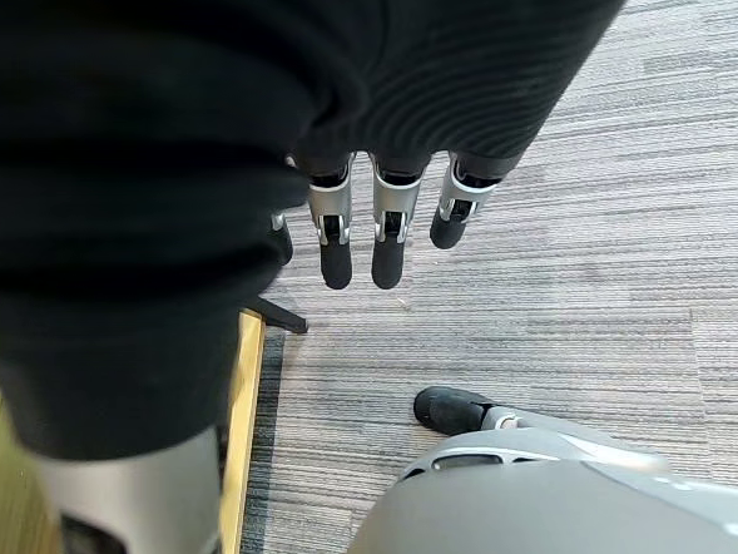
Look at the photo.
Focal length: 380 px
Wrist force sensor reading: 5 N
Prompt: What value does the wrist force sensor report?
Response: The wrist force sensor reports a value of 5 N.

Prompt: Depth to the point at (177, 127), please. (Unit: cm) Leave out the unit.
Response: 3.9

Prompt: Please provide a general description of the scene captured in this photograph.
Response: The photograph looks down past the black and silver fingers of a robotic hand toward a grey, streaked carpet. A smooth, light grey rounded part with a dark-tipped extension is visible at the lower right. At the lower left, there is a yellowish wooden surface with a light-coloured edge.

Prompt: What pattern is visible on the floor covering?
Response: Fine grey streaks or stripes

Prompt: For this image, determine the depth of the carpet at (578, 292). (Unit: cm) Leave out the unit.
Response: 52.5

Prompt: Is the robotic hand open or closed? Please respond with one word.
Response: Open

